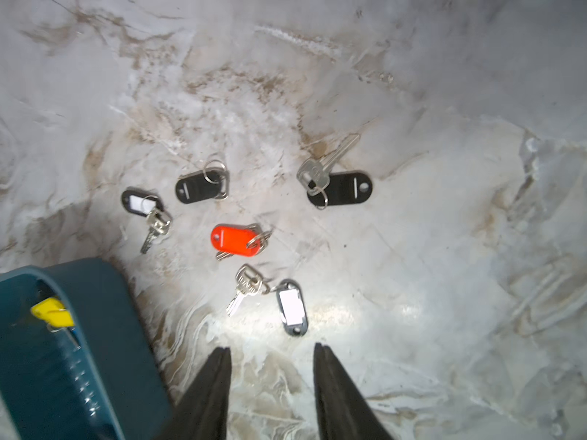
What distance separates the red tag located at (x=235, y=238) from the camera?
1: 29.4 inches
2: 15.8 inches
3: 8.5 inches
3
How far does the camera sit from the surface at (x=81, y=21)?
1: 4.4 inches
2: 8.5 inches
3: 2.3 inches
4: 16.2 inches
2
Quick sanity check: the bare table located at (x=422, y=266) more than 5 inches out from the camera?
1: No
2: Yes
2
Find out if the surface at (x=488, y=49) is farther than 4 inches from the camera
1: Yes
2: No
1
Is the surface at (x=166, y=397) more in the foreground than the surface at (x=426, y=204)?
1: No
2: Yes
1
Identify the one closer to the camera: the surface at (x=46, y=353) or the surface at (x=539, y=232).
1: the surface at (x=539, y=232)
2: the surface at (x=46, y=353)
1
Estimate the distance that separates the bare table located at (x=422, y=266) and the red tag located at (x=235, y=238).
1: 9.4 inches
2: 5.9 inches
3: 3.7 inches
2
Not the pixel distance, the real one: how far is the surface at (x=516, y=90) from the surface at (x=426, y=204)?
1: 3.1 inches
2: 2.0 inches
1
